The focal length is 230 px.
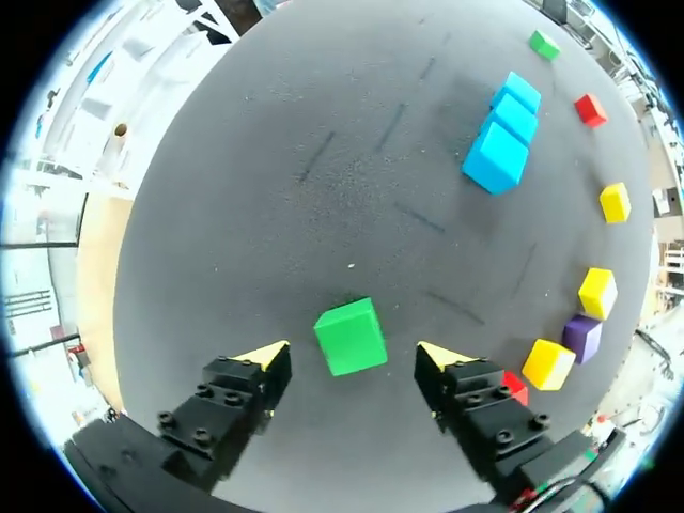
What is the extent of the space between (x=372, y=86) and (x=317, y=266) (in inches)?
5.48

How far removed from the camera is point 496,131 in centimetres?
9.6

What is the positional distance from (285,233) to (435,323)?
0.111 metres

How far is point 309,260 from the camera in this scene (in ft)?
0.450

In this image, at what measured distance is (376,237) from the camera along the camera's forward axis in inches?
5.27

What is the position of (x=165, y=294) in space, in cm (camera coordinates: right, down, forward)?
(-16.6, 2.9, 14.7)

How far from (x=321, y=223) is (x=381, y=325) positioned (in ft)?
0.239

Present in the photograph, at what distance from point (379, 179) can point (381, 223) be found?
29 millimetres

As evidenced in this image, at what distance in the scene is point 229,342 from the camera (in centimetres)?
14.3

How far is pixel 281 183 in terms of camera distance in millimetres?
137

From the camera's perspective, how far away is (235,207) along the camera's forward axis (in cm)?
14.0

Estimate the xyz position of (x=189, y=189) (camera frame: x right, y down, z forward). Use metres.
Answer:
(-0.134, -0.059, 0.143)

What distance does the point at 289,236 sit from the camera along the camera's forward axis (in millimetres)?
138

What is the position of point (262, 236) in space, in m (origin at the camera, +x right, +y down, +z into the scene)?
(-0.059, -0.016, 0.139)

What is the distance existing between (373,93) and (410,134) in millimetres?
44

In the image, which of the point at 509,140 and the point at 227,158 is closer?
the point at 509,140

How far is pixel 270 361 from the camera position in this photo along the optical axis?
8.6 cm

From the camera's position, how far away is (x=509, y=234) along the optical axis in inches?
4.98

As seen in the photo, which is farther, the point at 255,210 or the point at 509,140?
the point at 255,210

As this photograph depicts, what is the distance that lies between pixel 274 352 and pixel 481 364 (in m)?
0.088

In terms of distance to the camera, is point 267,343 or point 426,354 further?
point 267,343
